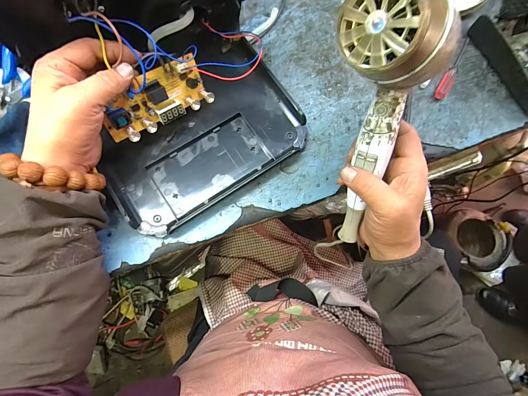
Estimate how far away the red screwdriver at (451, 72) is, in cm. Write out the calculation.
Opposite edges: (469, 39), (435, 100)
Actual size parallel to the image plane: about 10.2 cm
Size in the image = sqrt((469 - 435)^2 + (100 - 39)^2) = 70 px
Focal length: about 290 px
Distance = focal length * actual size / size in the image = 290 * 10.2 / 70 = 42.3 cm
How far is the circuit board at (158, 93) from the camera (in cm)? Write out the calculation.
Opposite edges: (103, 124), (200, 74)
Actual size parallel to the image plane: about 12.7 cm
Size in the image = sqrt((200 - 103)^2 + (124 - 74)^2) = 109 px
Distance = focal length * actual size / size in the image = 290 * 12.7 / 109 = 33.8 cm
